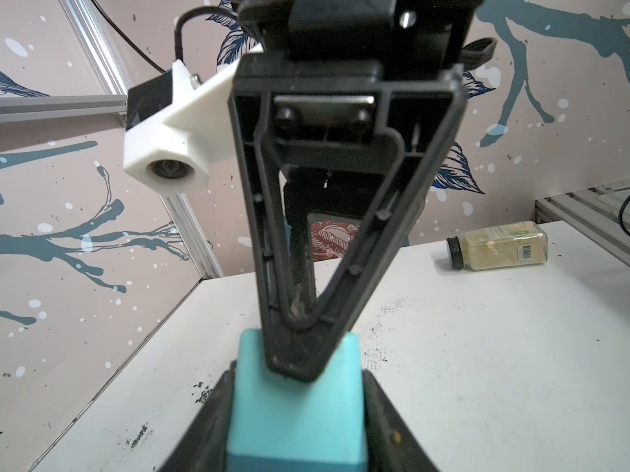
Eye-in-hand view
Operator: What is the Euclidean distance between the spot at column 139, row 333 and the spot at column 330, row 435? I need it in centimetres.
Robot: 59.0 centimetres
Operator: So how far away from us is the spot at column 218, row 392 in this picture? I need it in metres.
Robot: 0.080 metres
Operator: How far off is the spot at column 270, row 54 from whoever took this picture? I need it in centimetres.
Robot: 7.8 centimetres
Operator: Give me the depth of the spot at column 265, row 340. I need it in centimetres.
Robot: 7.4 centimetres
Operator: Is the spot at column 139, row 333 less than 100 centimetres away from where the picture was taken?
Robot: Yep
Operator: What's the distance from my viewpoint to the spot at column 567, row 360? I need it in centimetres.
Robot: 25.7 centimetres
